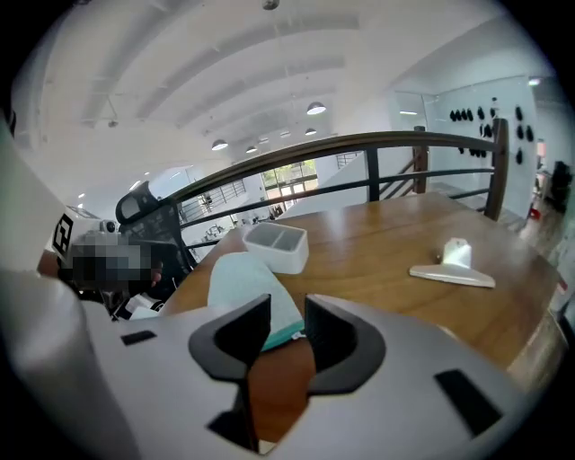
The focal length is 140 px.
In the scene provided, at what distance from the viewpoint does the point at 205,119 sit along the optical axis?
335.3 centimetres

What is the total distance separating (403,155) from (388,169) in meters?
0.388

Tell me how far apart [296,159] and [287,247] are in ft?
1.474

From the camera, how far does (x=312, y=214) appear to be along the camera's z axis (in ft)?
1.798

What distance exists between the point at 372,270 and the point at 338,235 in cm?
15.0

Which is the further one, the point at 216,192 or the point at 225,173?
the point at 216,192

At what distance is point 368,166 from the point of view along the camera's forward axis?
573mm

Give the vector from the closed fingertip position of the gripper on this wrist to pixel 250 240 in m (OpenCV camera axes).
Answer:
(-0.079, -0.020, 0.196)

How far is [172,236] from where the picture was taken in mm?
613

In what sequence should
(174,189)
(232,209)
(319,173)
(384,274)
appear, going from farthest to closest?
(319,173), (174,189), (232,209), (384,274)

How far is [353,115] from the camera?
11.095 feet

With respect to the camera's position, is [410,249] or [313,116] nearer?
[410,249]

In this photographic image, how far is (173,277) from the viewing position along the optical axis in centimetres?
62.3

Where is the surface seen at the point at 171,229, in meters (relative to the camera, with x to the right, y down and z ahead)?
(-0.642, 0.020, 0.609)

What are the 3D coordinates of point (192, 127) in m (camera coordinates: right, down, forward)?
(-3.262, -3.410, 3.443)

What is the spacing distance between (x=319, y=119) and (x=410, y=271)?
6.886 meters

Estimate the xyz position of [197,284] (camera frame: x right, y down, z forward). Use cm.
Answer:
(-24.8, 16.0, 31.3)

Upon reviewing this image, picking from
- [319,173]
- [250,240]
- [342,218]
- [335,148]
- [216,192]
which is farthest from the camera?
[319,173]

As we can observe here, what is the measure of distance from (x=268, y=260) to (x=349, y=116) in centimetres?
557.8

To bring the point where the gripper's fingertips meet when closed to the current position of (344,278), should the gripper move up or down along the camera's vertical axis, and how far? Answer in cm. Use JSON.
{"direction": "down", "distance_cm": 4.5}

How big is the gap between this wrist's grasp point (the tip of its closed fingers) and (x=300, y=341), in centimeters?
11.7

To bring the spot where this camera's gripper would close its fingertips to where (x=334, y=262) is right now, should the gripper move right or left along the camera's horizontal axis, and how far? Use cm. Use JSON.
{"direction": "right", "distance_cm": 10.8}

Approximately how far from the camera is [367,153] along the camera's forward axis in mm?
545

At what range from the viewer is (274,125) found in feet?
16.847

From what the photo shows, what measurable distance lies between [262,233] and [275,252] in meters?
0.102

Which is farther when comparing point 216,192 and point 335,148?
point 216,192

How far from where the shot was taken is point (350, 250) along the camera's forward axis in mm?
294
